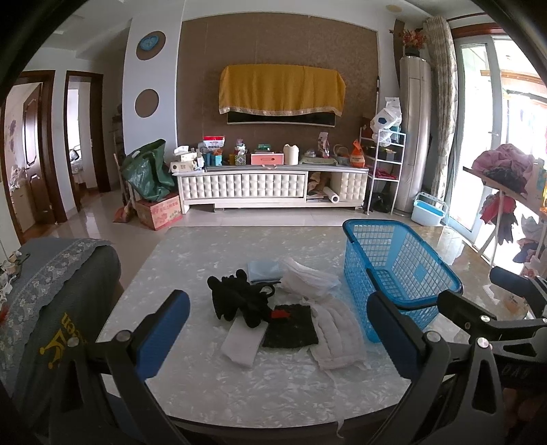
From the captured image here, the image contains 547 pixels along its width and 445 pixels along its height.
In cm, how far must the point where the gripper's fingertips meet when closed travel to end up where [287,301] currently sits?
30.2

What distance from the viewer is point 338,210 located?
6.221 ft

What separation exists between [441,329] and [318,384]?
288 millimetres

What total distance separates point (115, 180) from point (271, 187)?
2.57 m

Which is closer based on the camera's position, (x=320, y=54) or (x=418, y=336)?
(x=418, y=336)

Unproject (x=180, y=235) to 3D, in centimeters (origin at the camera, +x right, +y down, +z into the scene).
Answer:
(-30.6, 2.0, 62.7)

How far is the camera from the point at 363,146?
5.961 ft

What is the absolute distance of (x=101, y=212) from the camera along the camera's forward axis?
5.829 feet

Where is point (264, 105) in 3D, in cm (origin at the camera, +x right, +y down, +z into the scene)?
(-10.0, -109.9, 163.4)

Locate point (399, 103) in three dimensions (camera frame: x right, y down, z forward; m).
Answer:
(1.144, -1.165, 1.441)

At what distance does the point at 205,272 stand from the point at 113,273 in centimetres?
42.9

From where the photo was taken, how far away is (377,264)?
47.5 centimetres

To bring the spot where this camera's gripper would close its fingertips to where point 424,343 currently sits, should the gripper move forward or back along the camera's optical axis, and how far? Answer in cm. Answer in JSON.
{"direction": "back", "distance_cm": 7.3}

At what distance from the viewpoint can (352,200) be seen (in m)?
1.88

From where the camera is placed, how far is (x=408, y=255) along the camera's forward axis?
41.6 cm

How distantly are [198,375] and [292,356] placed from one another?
0.510 ft

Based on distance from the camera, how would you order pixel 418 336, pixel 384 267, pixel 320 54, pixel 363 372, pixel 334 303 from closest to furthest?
pixel 418 336
pixel 363 372
pixel 334 303
pixel 384 267
pixel 320 54

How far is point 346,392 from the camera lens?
0.23 metres

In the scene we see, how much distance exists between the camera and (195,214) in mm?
1738

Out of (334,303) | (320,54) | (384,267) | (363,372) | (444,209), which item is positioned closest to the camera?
(363,372)

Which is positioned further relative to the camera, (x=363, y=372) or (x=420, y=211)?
(x=420, y=211)

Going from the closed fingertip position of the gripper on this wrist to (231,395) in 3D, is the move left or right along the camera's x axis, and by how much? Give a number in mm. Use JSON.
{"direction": "left", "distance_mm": 65}

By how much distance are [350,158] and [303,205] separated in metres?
0.60

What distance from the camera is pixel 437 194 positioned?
1.66 m

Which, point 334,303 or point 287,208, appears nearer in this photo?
point 334,303

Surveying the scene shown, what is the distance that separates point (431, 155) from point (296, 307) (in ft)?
7.38

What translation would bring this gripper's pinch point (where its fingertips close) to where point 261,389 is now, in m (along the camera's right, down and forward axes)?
(-0.021, 0.201, 0.114)
